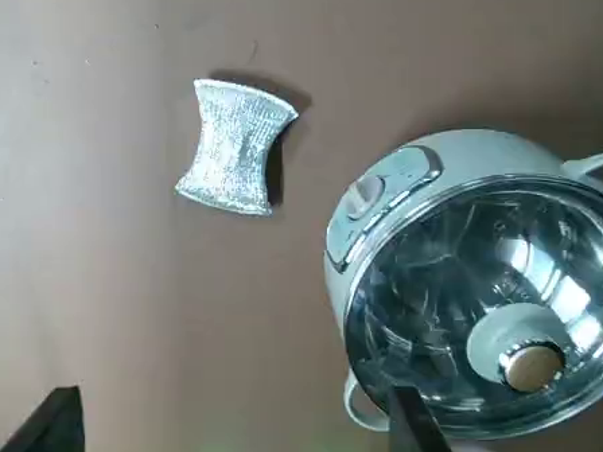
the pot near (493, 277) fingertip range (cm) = 39.9
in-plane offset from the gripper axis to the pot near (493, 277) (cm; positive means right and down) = [21.8, 4.8]
